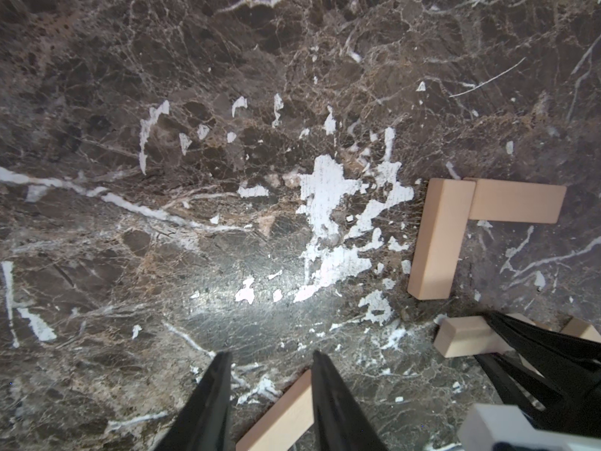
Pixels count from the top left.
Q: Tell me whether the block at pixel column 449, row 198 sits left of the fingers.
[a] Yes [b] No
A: [b]
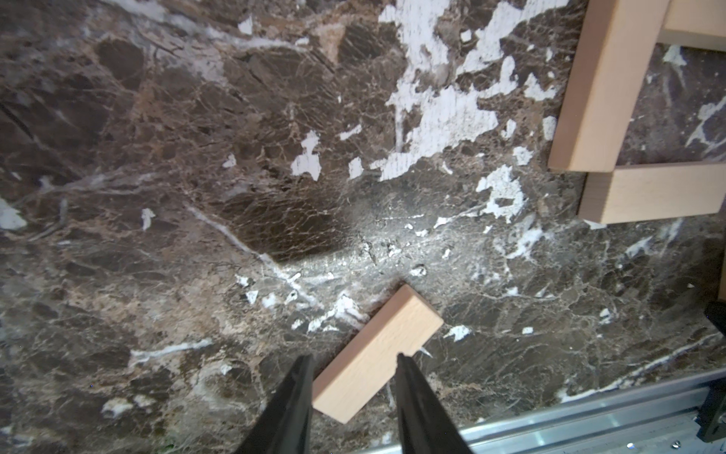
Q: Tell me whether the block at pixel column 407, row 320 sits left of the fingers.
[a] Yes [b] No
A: [b]
